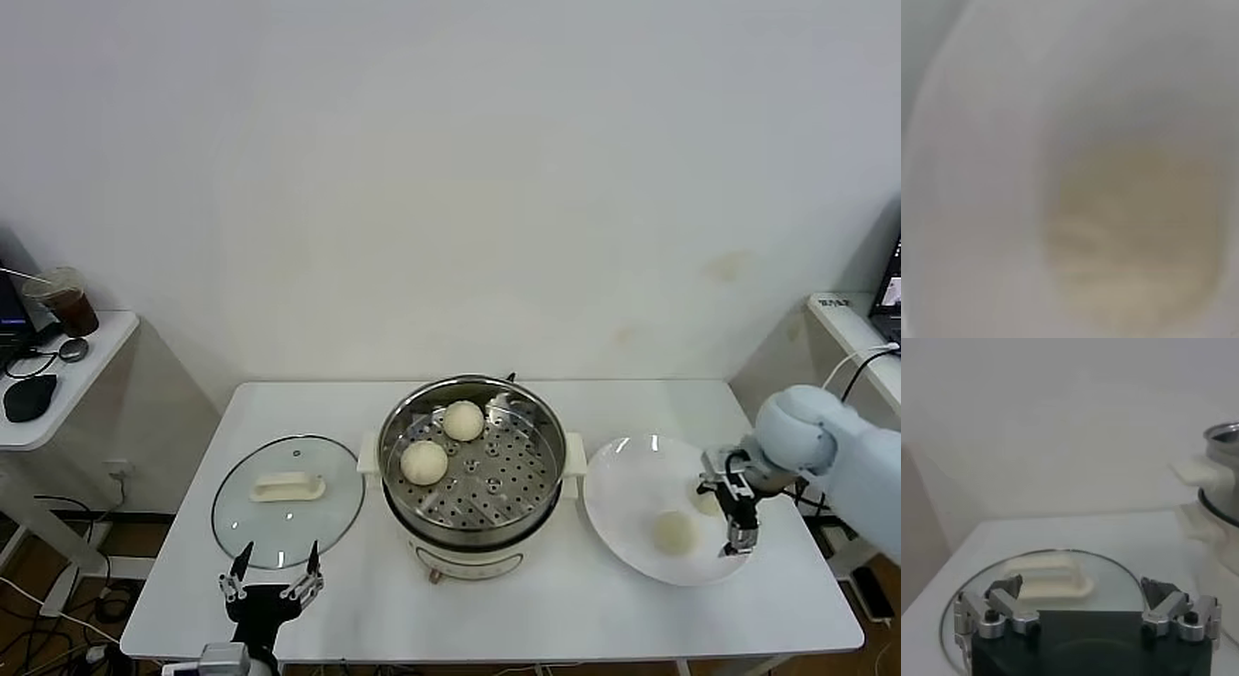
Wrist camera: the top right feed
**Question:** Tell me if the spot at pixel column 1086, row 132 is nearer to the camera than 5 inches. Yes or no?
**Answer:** no

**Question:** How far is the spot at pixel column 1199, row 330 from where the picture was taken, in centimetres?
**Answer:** 31.0 centimetres

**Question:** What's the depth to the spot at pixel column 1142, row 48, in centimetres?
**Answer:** 30.1 centimetres

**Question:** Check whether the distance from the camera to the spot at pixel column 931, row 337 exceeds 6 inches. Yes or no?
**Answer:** yes

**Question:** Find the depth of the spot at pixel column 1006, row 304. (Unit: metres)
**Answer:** 0.301 metres

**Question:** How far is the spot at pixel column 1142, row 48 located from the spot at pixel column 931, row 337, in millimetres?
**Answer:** 152 millimetres

